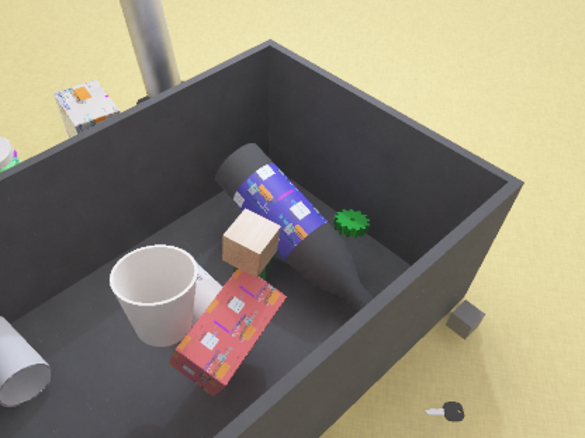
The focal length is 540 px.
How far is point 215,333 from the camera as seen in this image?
0.555m

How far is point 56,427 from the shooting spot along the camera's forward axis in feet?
1.970

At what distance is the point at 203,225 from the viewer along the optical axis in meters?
0.826

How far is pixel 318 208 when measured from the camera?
861 millimetres

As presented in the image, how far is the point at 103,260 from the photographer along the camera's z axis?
0.758 m

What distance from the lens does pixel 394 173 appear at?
28.31 inches

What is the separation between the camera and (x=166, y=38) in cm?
77.9

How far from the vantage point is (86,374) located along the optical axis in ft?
2.127

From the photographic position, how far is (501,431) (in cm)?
63.2
